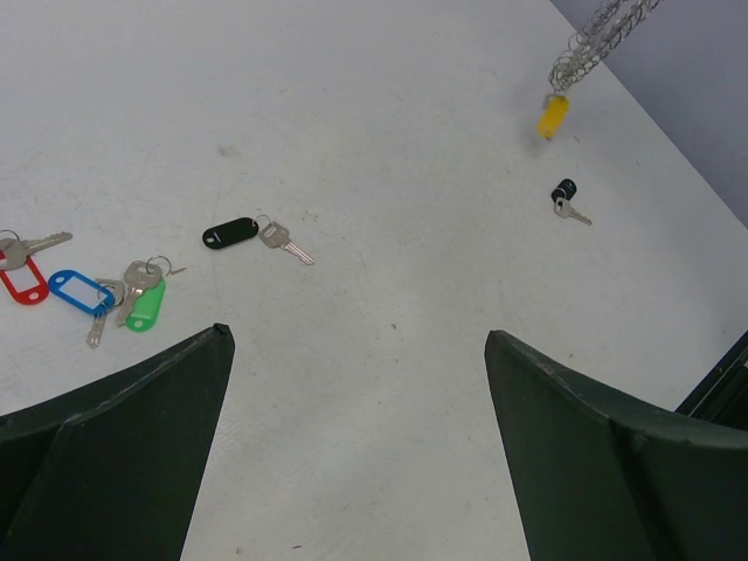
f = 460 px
Input: Forward distance along the approach axis, fingertips to the blue-tagged key at (80, 292), in millimeters?
Output: about 121 mm
Input: what sideways move puts the gripper in line with the green-tagged key at (149, 306), in millimeters?
Output: 165 mm left
Input: gripper to the blue-tagged key at (80, 292): go left or go right?
Output: left
Input: I need to center on the red-tagged key at (22, 281). Shift left or right?
Output: left
Input: remaining gripper advance to the green-tagged key at (149, 306), in millimeters?
Output: about 122 mm
